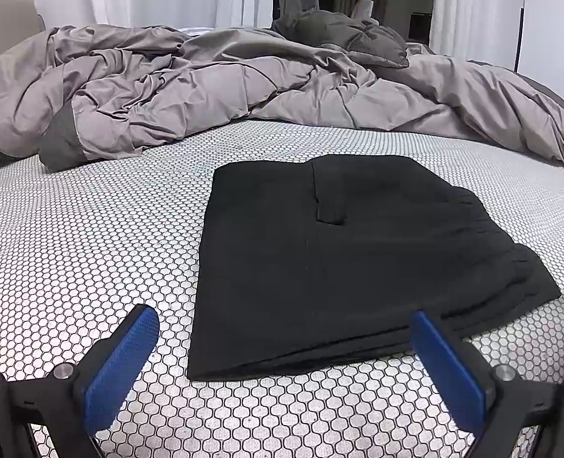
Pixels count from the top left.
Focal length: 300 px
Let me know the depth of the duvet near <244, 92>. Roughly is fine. Approximately 66 centimeters.
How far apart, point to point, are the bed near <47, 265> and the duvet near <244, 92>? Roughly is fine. Looks like 57 centimeters.
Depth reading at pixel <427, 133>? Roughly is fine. About 67 centimeters.
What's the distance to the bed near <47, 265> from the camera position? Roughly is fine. 27 centimeters or so.
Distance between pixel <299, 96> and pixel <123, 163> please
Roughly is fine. Around 44 centimeters.
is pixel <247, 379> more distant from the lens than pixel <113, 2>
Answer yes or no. No.
